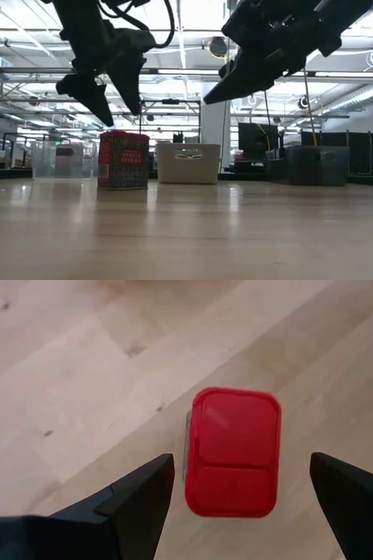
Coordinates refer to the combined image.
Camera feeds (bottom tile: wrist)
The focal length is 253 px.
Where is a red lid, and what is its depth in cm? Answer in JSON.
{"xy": [232, 451], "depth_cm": 12.6}
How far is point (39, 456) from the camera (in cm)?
18.7
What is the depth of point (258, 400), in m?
0.129
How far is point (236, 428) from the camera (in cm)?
12.7
